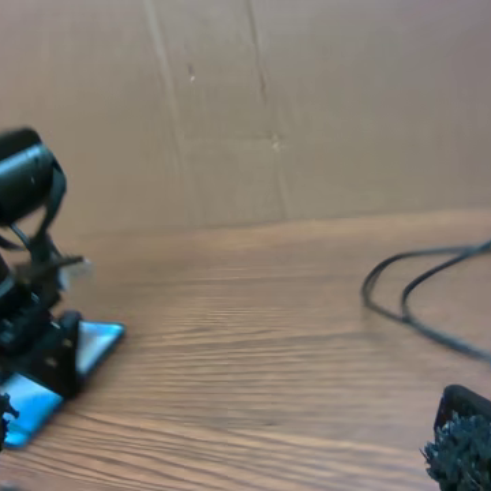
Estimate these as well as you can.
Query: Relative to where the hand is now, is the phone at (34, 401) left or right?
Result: Left.
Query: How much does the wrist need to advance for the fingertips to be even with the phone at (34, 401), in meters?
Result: 0.214 m.
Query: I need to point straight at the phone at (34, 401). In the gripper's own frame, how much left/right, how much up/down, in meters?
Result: 0.164 m left, 0.209 m down.
